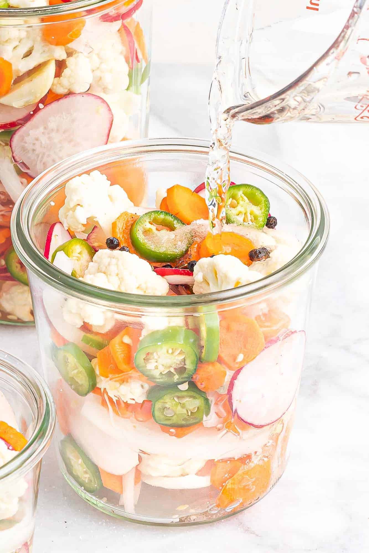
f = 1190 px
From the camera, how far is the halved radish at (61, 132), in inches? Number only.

19.2

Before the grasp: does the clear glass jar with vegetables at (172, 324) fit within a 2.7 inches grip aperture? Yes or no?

no

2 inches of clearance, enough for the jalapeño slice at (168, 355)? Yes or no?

yes

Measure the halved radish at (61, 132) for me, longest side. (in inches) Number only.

1.7

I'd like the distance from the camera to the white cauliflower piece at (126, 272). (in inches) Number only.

16.2

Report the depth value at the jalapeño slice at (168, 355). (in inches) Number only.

15.4

